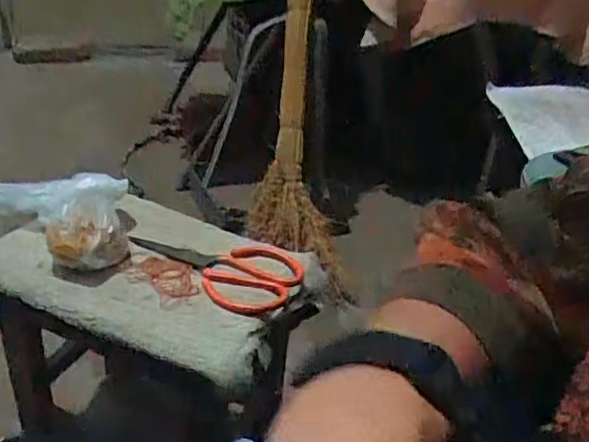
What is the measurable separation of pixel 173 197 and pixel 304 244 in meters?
0.356

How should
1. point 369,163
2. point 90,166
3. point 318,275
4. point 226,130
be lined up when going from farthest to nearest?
point 90,166 → point 369,163 → point 226,130 → point 318,275

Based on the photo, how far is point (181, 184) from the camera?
1320 millimetres

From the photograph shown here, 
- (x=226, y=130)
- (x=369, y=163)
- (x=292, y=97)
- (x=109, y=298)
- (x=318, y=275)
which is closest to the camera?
(x=109, y=298)

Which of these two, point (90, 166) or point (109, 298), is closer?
point (109, 298)

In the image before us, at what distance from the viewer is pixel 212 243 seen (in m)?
0.695

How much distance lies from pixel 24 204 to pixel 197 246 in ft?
0.680

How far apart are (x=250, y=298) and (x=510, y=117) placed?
635mm

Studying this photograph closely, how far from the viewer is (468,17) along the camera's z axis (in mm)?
1135

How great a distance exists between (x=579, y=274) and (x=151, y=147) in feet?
4.053

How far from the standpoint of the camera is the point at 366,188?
4.121 ft

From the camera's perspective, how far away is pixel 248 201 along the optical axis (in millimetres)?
1372

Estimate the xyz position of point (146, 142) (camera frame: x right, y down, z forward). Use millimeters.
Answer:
(-344, -182, 1450)

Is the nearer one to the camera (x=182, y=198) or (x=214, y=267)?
(x=214, y=267)

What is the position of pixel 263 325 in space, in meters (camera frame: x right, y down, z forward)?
(-0.030, 0.101, 0.611)

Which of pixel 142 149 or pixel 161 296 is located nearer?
pixel 161 296

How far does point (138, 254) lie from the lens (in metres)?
0.670

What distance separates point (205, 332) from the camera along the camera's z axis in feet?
1.949

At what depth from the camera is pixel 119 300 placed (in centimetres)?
61.5

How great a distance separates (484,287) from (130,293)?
406 millimetres

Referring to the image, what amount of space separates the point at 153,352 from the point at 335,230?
0.661 metres

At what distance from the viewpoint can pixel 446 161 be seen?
1.381 meters

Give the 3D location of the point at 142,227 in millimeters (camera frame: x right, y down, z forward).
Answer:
(-171, 7, 702)
